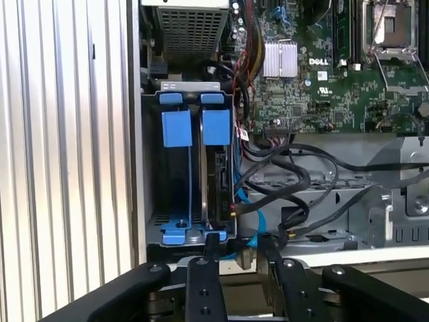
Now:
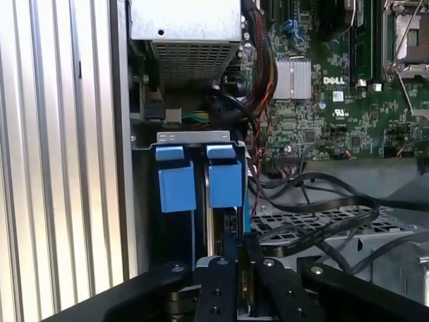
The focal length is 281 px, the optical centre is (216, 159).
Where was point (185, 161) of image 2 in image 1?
[183, 106]
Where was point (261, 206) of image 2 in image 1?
[253, 174]
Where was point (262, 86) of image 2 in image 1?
[251, 59]
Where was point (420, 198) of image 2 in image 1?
[391, 159]
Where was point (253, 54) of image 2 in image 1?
[246, 36]
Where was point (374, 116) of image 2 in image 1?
[355, 94]
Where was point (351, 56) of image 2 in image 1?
[333, 40]
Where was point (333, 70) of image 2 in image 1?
[318, 53]
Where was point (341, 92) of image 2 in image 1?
[325, 72]
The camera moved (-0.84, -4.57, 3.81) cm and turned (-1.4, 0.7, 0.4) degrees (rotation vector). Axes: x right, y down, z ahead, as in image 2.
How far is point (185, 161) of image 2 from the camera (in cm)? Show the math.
In image 1: (183, 106)
Lens distortion: small
Without the rotation = (183, 106) rotated by (1.4, -0.7, -0.4) degrees = (179, 99)
Disparity in y = 99 - 161 = -62 px
Pixels from centre = 99 - 159 = -60 px
Depth = (focal length * move down - pixels from centre * move ahead) / disparity = (281 * (-4.57) - (-60) * 3.81) / (-62) = (-1284.17 - (-228.6)) / (-62) = -1055.57 / (-62) = 17.0 cm
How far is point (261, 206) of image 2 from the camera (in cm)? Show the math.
In image 1: (253, 174)
Lens distortion: small
Without the rotation = (253, 174) rotated by (1.4, -0.7, -0.4) degrees = (250, 167)
Disparity in y = 167 - 206 = -39 px
Pixels from centre = 167 - 159 = 8 px
Depth = (focal length * move down - pixels from centre * move ahead) / disparity = (281 * (-4.57) - 8 * 3.81) / (-39) = (-1284.17 - 30.48) / (-39) = -1314.65 / (-39) = 33.7 cm
